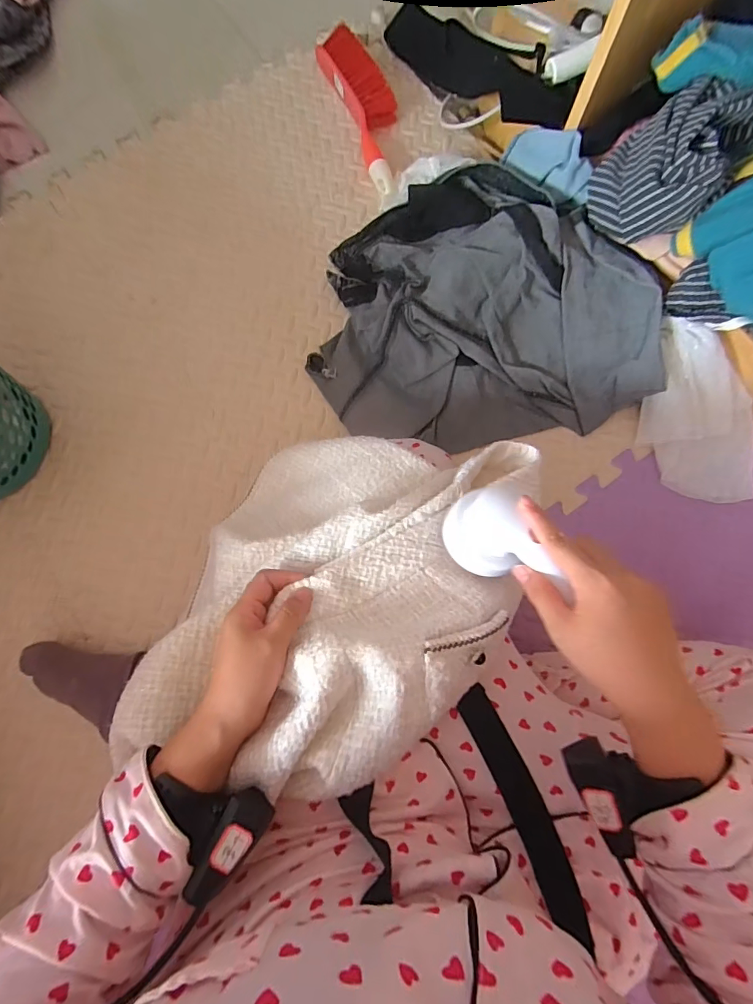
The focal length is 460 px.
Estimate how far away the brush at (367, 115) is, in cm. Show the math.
Opposite edges: (323, 37), (392, 190)
Real size across the view ≈ 26.8 cm
Size in the image = sqrt((392 - 323)^2 + (190 - 37)^2) = 168 px
Distance from the camera = focal length * real size / size in the image = 460 * 26.8 / 168 = 73.4 cm
